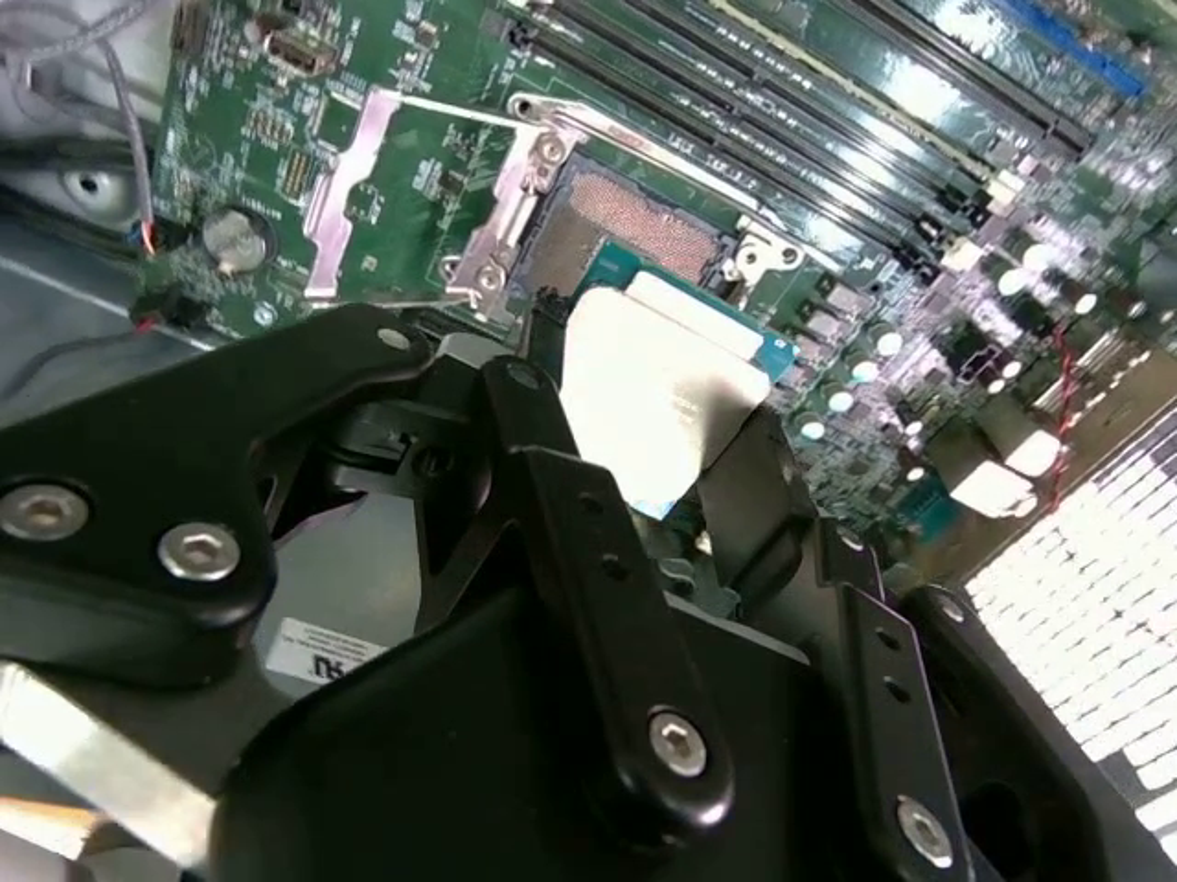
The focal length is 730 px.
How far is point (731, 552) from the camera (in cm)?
14.0
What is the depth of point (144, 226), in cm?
21.7
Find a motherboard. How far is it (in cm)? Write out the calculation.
Position in the image: (922, 192)
Opposite edges: (146, 269), (1165, 269)
Size in the image = 1165 − 146 = 1019 px
True size ≈ 33.4 cm
Distance from the camera = focal length × true size / size in the image = 730 × 33.4 / 1019 = 23.9 cm
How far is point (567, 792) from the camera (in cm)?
6.1
